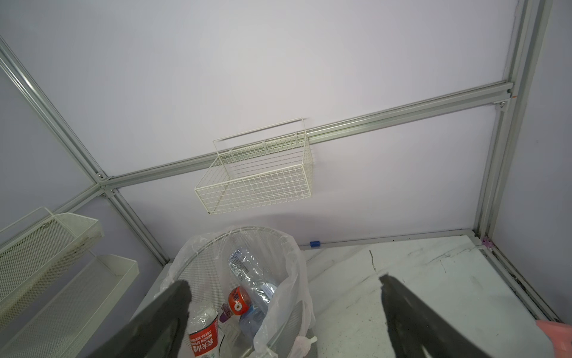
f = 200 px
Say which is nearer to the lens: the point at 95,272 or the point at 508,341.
The point at 508,341
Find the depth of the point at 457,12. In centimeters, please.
Roughly 38.7 cm
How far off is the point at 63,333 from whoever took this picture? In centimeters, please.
Roughly 55.0 cm
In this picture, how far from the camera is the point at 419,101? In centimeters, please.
Roughly 46.8 cm
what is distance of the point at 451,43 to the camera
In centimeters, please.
Roughly 41.1 cm
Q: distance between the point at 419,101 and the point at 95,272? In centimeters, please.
Roughly 104.2 cm
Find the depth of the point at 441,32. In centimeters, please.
Roughly 40.4 cm
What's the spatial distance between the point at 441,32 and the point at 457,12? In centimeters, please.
Roughly 3.5 cm
